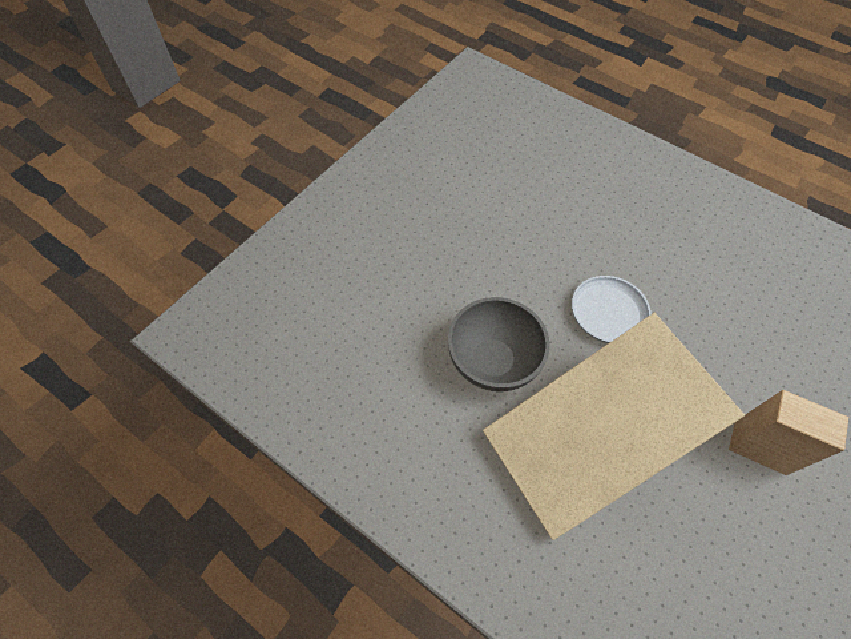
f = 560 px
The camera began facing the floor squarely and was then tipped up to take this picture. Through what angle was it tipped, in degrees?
30

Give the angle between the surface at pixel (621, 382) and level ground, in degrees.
23

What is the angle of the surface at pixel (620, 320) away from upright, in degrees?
90

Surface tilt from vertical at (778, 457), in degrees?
0

